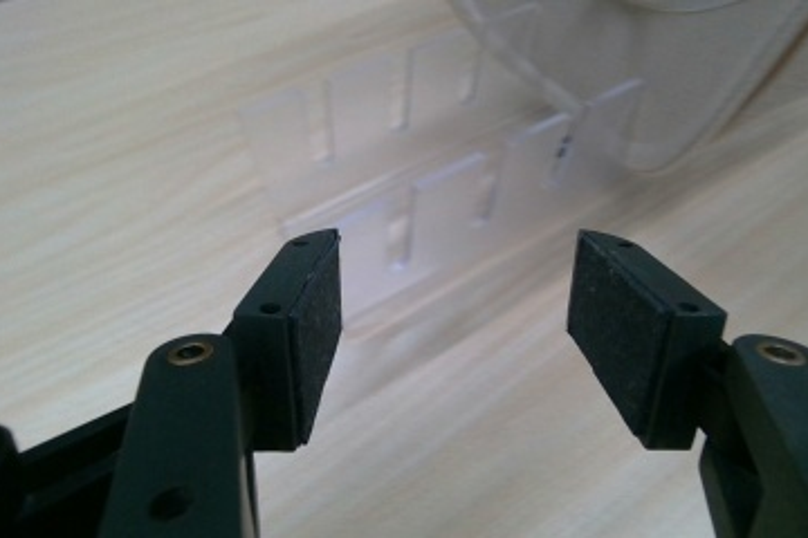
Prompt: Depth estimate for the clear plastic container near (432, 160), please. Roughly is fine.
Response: 0.25 meters

